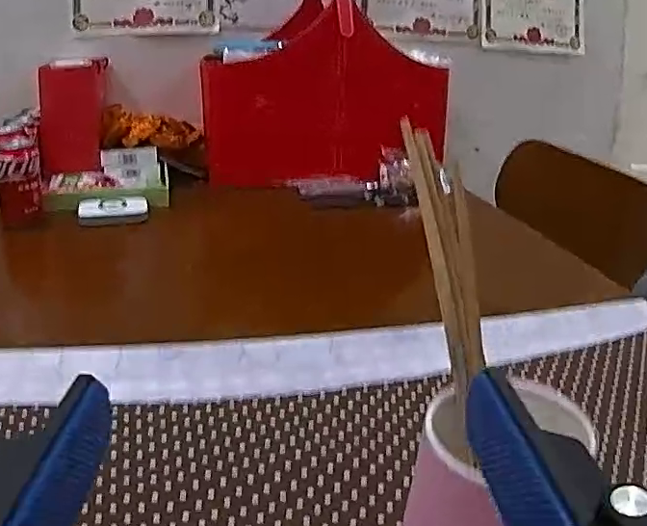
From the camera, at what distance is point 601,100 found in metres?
1.298

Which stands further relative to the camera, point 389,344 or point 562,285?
point 562,285

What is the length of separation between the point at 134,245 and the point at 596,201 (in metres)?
0.728

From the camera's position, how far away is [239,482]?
35.0 centimetres

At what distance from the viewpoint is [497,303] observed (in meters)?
0.596

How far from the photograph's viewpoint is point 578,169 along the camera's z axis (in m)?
0.969

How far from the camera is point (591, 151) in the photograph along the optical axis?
1.342 m

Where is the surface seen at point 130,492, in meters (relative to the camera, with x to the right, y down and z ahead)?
(-0.116, 0.142, 0.330)

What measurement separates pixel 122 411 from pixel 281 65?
641mm

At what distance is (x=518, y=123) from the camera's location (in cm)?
125.8

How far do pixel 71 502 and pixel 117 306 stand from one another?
48.9cm

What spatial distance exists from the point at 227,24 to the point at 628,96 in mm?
1003

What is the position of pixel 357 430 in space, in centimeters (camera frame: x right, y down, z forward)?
(2.5, 11.7, 40.5)

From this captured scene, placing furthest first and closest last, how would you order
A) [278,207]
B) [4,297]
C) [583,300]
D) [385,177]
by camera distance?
1. [385,177]
2. [278,207]
3. [583,300]
4. [4,297]

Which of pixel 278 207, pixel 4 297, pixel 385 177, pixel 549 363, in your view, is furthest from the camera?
pixel 385 177

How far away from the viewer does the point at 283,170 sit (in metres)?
0.958

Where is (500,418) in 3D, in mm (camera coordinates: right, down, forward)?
(32, 28, 102)

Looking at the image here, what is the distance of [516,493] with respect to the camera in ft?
0.300

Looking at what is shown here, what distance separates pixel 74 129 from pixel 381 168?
1.681 feet

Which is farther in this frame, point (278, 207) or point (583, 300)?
point (278, 207)

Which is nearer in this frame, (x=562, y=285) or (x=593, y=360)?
(x=593, y=360)

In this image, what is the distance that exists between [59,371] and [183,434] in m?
0.130

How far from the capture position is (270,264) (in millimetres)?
663
